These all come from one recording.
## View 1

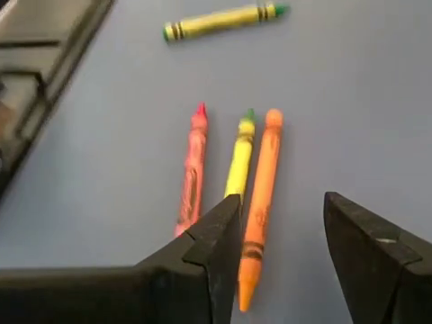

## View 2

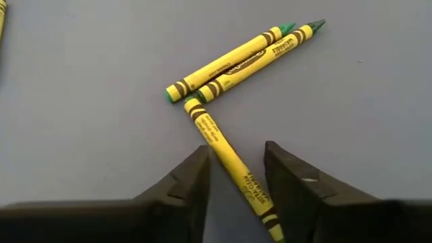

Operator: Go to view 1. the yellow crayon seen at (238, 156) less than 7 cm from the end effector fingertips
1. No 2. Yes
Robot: 2. Yes
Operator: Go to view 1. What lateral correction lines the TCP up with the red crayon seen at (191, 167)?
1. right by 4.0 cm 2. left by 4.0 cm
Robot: 2. left by 4.0 cm
